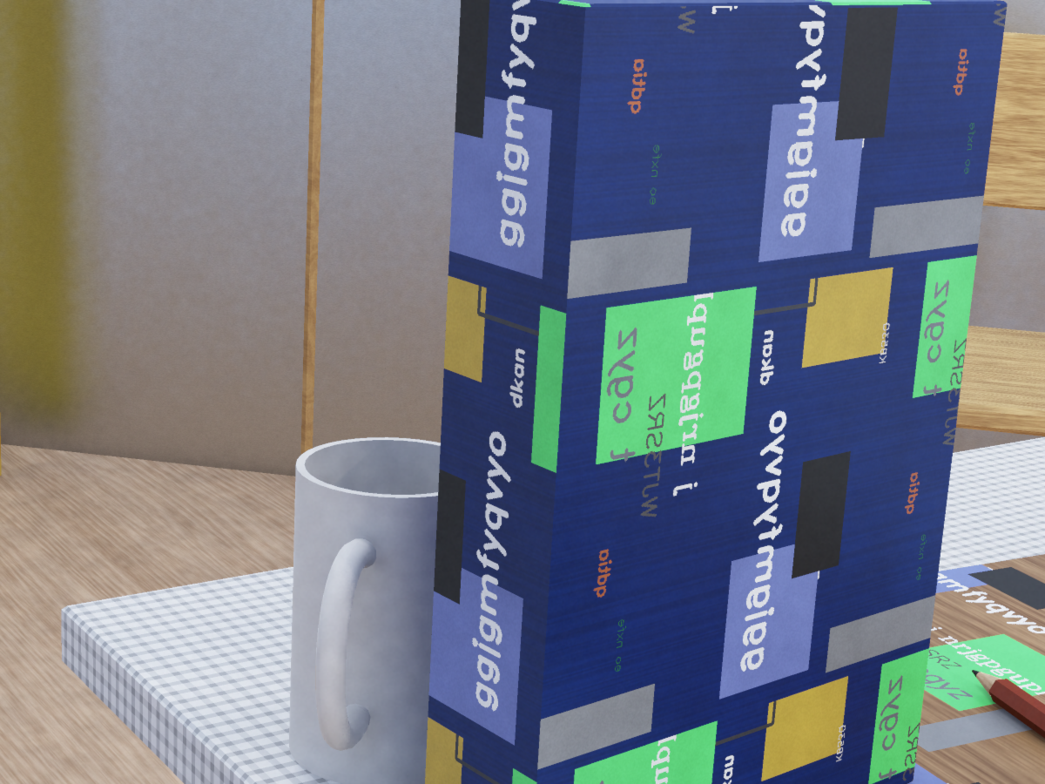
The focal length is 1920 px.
<question>How far away does the mug near 382,601 sit from the point where this was shot? Answer in m. Roughly is fine. Answer in JSON.</question>
<answer>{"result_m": 0.66}</answer>
<question>Guess how far pixel 781,578 is from the lens. Answer in m. Roughly is fine. Answer in JSON.</question>
<answer>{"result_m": 0.62}</answer>
<question>Report the depth value at pixel 431,503. Answer in m. Roughly is fine. Answer in JSON.</question>
<answer>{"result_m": 0.65}</answer>
<question>Need depth of pixel 4,212 from the camera. Answer in m. Roughly is fine. Answer in JSON.</question>
<answer>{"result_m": 3.23}</answer>
<question>How far is pixel 354,142 to the mug near 382,601? Answer in m. Roughly is fine. Answer in JSON.</question>
<answer>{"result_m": 2.49}</answer>
<question>Estimate depth: pixel 883,738. Answer in m. Roughly is fine. Answer in JSON.</question>
<answer>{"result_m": 0.68}</answer>
<question>Length of the straight line joining pixel 431,503 and pixel 4,212? Answer in m. Roughly is fine. Answer in JSON.</question>
<answer>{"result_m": 2.73}</answer>
